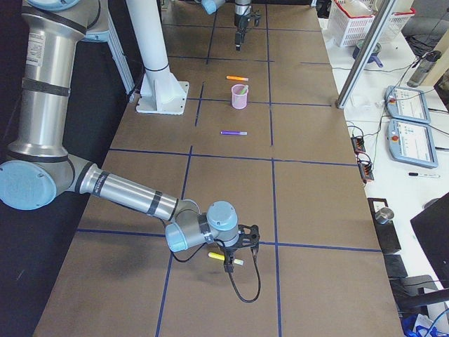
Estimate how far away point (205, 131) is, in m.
1.34
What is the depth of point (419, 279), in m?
1.02
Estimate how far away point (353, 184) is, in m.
1.16
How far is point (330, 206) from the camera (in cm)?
110.0
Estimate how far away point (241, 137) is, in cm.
131.2
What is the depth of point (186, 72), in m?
1.62
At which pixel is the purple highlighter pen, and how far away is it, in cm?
(236, 133), 132.9 cm
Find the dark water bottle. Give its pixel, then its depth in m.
(429, 57), 1.570 m
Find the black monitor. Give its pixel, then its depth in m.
(431, 226), 0.911 m
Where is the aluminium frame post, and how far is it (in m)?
(360, 69), 1.233 m
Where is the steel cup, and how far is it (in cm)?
(384, 215), 108.2 cm
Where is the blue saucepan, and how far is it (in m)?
(375, 58), 1.765 m
